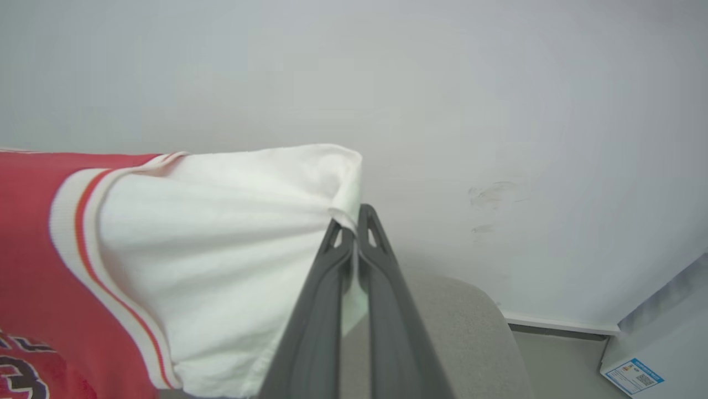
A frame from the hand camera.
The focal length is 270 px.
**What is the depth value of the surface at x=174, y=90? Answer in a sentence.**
The camera is 46.9 cm from the surface at x=174, y=90.

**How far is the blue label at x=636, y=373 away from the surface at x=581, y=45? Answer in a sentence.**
My estimate is 71.6 cm.

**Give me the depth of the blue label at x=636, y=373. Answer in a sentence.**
It's about 55.7 cm away.

